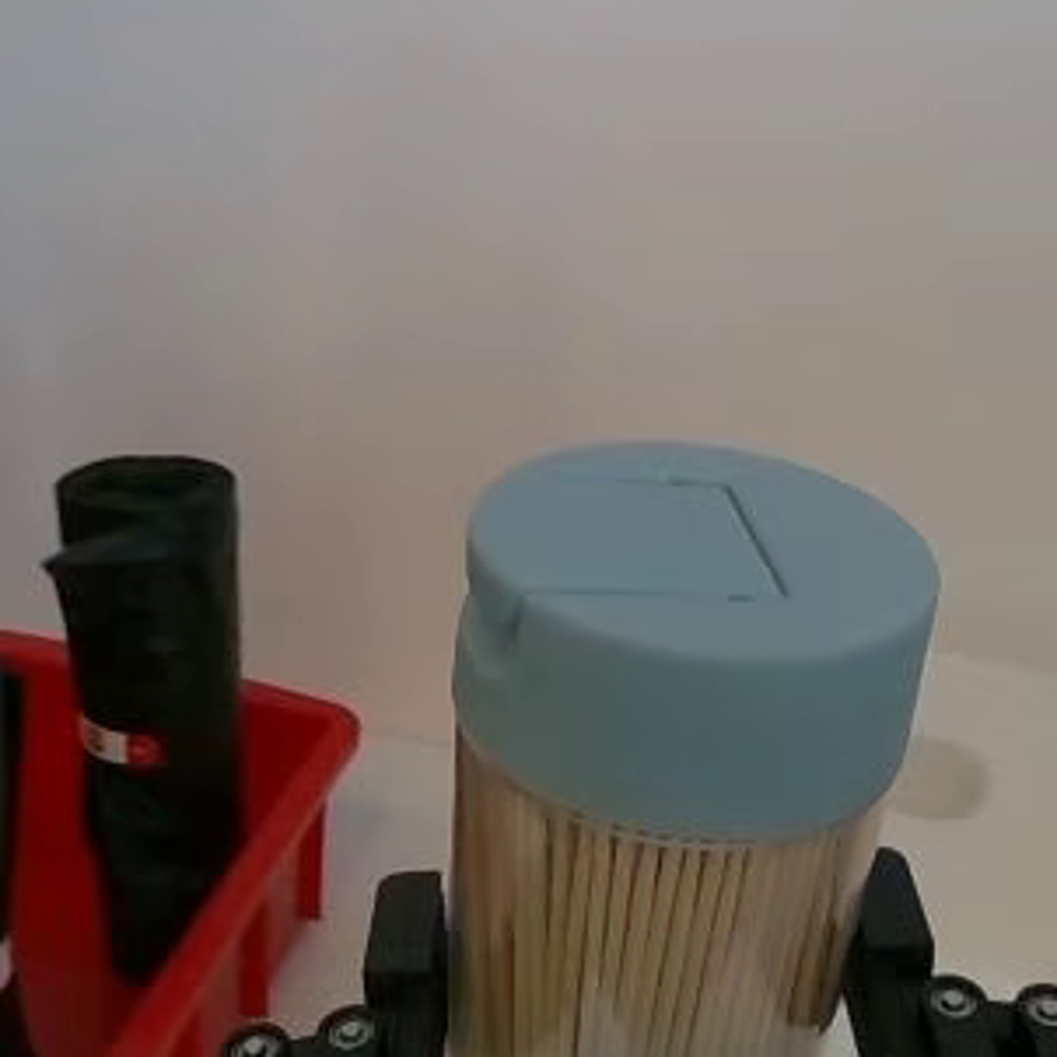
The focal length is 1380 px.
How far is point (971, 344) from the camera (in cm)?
45.9
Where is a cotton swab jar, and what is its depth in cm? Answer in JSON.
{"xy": [691, 656], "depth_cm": 11.2}
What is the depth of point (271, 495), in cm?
53.7
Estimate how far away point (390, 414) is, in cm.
51.3
